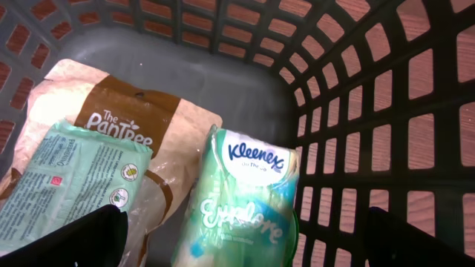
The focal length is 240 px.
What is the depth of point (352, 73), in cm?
17.0
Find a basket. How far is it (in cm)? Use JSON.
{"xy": [312, 70], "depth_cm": 20.7}
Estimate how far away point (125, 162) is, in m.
0.18
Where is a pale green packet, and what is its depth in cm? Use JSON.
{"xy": [86, 169], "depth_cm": 17.0}
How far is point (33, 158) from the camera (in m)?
0.16
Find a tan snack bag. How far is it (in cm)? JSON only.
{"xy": [79, 96], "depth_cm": 19.6}
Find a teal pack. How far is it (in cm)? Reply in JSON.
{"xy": [234, 233], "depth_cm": 11.4}
